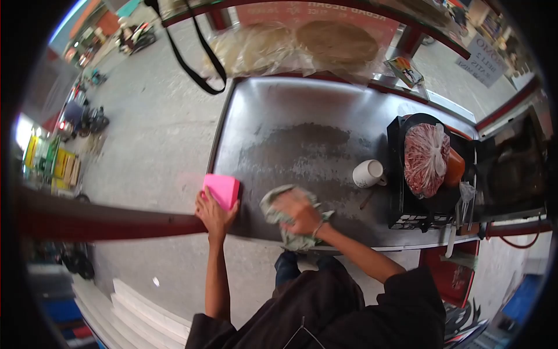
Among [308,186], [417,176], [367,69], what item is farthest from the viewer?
[308,186]

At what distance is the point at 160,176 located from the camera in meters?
1.783

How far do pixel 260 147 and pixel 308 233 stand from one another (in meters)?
0.335

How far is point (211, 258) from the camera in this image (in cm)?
42.0

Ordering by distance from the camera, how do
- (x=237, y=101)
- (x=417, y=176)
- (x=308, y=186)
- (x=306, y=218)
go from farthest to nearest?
(x=237, y=101), (x=308, y=186), (x=306, y=218), (x=417, y=176)

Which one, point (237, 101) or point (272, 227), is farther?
point (237, 101)

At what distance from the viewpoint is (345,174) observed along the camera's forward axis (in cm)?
59.0

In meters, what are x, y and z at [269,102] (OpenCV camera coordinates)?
(-0.064, -0.310, 0.658)

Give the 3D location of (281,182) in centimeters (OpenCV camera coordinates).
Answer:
(-1.5, 0.3, 60.3)

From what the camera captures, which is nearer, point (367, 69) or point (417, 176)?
point (367, 69)

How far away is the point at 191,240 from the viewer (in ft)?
5.021

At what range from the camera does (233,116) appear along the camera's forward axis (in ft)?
2.174

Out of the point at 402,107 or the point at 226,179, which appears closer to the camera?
the point at 226,179

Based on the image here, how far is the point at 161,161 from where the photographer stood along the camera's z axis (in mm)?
1843

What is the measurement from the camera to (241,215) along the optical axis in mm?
570

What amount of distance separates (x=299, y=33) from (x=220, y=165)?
50.3 cm

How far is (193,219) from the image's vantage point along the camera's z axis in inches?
18.50

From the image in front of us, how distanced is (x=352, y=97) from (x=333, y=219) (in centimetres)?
49.2

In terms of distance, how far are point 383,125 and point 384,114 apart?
6.0cm

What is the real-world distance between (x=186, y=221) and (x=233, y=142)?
33.1 cm

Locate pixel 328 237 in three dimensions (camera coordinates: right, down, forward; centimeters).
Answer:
(12.0, 15.8, 47.4)

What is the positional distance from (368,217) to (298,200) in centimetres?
24.9

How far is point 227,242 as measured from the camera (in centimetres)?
150.7
